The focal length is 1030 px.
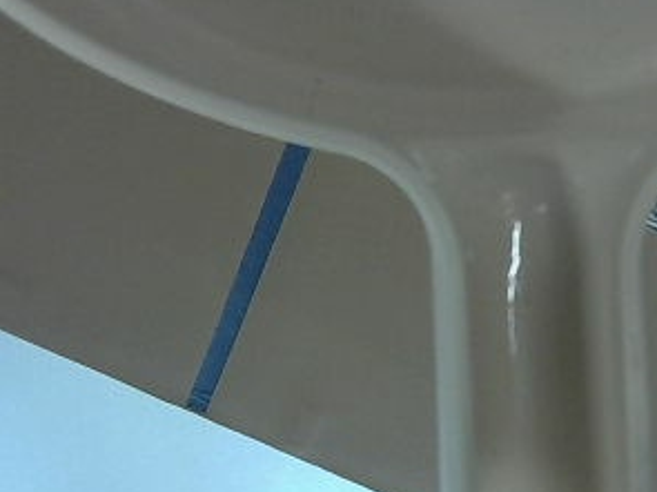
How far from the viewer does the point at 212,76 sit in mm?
193

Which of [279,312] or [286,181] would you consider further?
[279,312]

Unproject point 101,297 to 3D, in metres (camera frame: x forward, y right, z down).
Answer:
(0.605, -0.127, 0.029)

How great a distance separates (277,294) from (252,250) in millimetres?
29

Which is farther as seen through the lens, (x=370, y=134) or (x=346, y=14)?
(x=346, y=14)

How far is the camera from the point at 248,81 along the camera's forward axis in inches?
7.71

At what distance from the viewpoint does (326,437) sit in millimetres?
609

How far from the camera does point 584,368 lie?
0.148 metres

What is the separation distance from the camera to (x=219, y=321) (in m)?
0.591

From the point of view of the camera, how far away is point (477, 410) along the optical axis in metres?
0.151

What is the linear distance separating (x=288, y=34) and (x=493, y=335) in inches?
3.62

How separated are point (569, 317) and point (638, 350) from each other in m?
0.012

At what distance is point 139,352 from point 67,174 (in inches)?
4.39

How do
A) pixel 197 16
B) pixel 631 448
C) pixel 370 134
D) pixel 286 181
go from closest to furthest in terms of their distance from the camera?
pixel 631 448
pixel 370 134
pixel 197 16
pixel 286 181

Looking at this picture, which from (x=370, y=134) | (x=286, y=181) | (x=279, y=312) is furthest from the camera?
(x=279, y=312)

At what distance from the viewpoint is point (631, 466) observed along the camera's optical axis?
0.145 meters

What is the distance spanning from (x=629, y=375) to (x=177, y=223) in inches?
17.25

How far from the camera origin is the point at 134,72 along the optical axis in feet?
0.602

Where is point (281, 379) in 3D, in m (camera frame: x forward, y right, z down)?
(0.599, -0.027, 0.077)

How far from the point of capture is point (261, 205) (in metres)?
0.548

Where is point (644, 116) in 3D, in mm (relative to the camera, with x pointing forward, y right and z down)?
(180, 56, -23)

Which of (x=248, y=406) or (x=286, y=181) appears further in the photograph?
(x=248, y=406)
